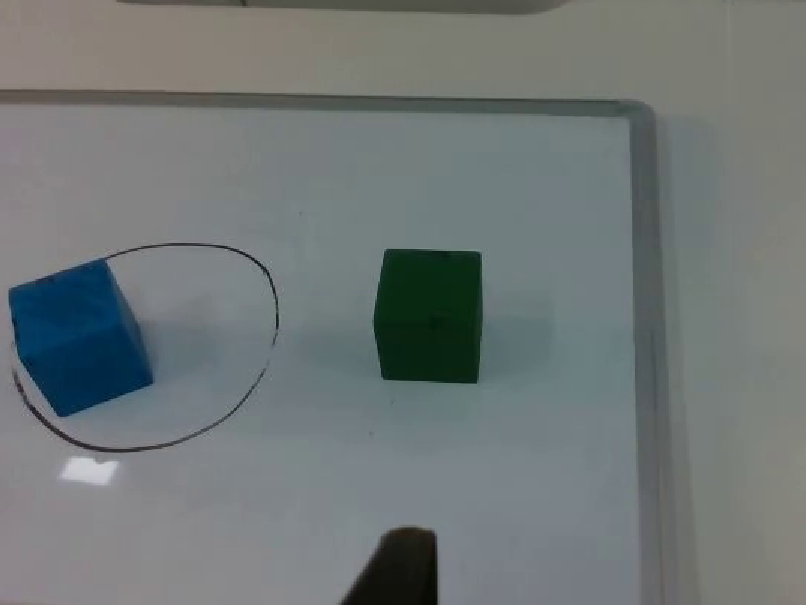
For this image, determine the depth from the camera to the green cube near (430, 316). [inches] Approx. 16.7 in
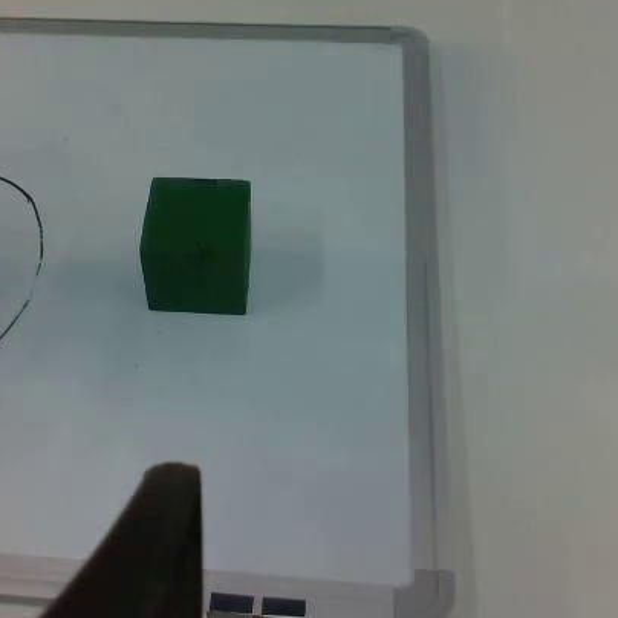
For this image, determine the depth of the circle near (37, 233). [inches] Approx. 19.9 in
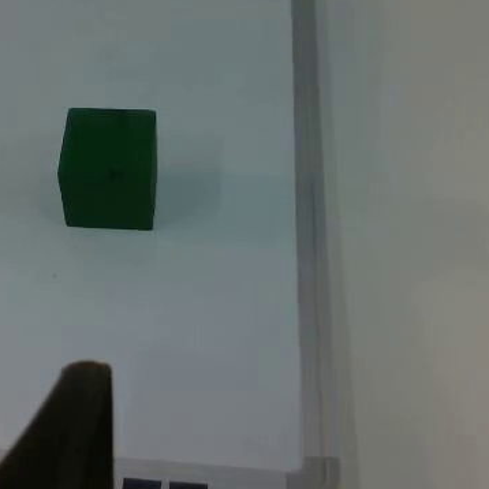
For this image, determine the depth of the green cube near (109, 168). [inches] Approx. 16.7 in
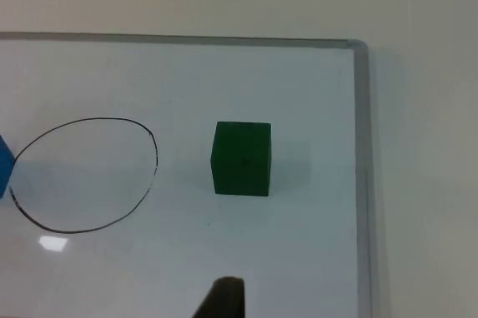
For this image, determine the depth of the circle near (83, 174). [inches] Approx. 19.3 in
